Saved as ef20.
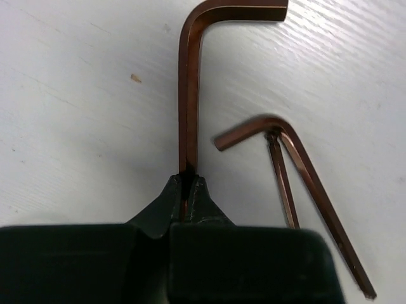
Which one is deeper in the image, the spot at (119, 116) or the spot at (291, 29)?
spot at (119, 116)
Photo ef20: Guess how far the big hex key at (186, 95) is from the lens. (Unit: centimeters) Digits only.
13.0
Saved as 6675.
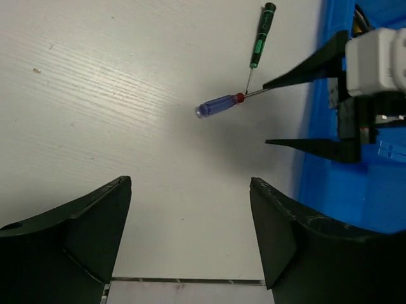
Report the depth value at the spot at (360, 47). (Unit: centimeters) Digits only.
16.8
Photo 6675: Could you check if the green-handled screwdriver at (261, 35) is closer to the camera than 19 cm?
no
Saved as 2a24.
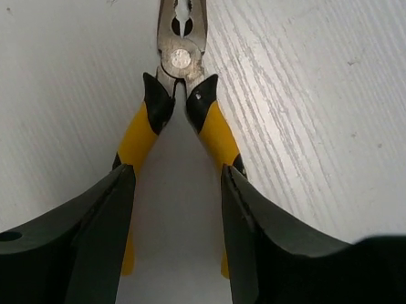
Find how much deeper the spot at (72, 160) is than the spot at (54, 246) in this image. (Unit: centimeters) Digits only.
10.5
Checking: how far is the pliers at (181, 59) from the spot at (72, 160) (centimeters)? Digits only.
7.2
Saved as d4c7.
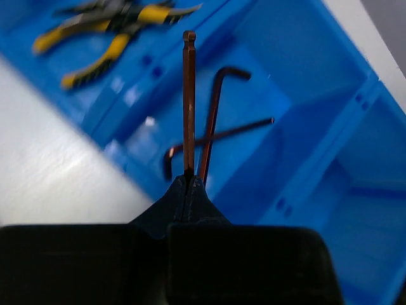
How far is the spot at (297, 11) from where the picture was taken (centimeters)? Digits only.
24.3
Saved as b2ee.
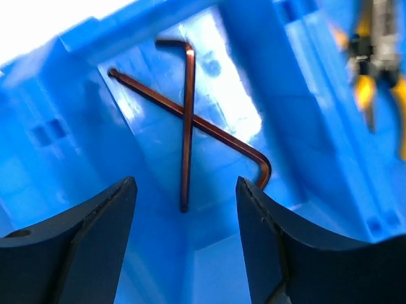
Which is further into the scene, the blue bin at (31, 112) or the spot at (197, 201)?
spot at (197, 201)
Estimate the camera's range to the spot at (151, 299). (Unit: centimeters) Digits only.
17.8
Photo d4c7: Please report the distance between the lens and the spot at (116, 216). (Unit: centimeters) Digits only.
26.4
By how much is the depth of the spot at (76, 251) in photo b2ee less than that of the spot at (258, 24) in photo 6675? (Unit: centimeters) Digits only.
29.8
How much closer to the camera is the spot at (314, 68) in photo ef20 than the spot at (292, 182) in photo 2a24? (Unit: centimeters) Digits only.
5.5
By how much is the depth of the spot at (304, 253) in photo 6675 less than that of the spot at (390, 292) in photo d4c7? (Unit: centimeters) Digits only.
16.4
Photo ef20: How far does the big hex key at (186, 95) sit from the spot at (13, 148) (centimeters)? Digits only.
12.1
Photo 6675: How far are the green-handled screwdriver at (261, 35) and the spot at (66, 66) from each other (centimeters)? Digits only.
26.9
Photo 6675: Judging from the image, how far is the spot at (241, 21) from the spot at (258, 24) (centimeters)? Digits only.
3.2
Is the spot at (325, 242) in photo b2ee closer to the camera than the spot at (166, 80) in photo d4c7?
yes
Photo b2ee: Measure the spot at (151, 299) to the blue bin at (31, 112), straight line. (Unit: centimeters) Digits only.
13.4
